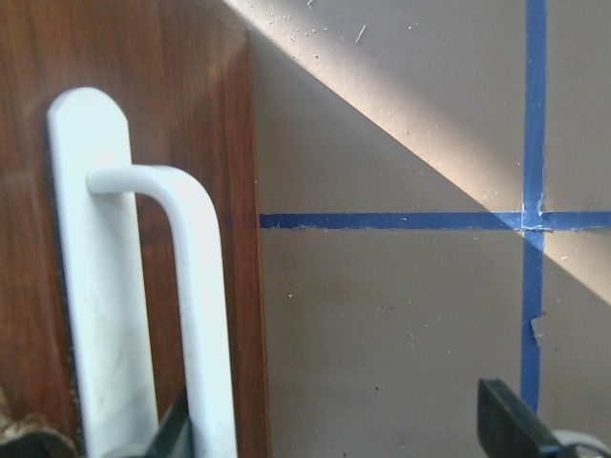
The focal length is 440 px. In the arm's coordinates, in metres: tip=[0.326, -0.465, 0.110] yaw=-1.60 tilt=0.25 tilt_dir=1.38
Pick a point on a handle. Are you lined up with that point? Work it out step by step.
Handle: at (96, 178)
Going straight down, the gripper lands at: (374, 314)
Error right in the picture ≈ -0.055 m
Error up in the picture ≈ 0.076 m
Picture right, in the arm's axes = (cos(yaw), sin(yaw)) = (cos(-1.60), sin(-1.60)) = (-0.029, -1.000)
Picture up, in the arm's axes = (-sin(yaw), cos(yaw)) = (1.000, -0.029)
Move = error right × picture right + error up × picture up = -0.055 × (-0.029, -1.000) + 0.076 × (1.000, -0.029) = (0.078, 0.053) m
New position = tip + move = (0.326, -0.465) + (0.078, 0.053) = (0.404, -0.412) m
Length of the move = √(0.078² + 0.053²) = 0.094 m
Lined up (within 0.02 m)? 0.094 ≥ 0.02, so no
